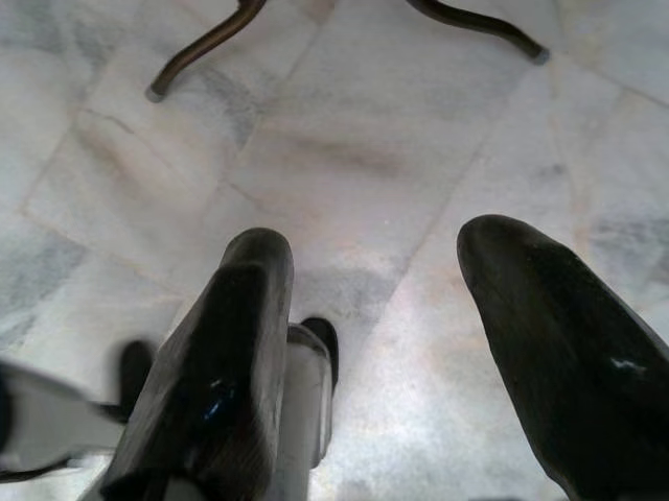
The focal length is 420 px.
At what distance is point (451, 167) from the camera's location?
2.155 ft

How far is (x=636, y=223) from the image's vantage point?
63.9 centimetres

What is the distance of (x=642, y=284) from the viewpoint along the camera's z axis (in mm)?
630

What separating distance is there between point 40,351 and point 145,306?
18.4cm

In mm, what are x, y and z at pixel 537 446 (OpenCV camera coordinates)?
(34, 34, 71)

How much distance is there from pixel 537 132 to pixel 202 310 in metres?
0.71

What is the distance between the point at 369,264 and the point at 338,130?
0.22 meters

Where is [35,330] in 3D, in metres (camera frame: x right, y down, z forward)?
(-0.481, 0.135, 0.662)

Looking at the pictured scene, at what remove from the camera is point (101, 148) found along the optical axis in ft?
2.26

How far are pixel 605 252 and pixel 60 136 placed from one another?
2.945 ft

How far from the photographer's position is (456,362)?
0.62 m

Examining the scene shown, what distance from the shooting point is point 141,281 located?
66.1cm

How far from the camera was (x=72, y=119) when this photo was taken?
69.7cm

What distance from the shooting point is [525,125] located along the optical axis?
2.163ft

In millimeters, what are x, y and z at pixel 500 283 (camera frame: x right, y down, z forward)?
(31, 7, 80)

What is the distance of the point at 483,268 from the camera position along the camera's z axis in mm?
88

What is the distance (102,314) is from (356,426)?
1.420 ft

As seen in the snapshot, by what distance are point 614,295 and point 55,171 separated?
81.6cm
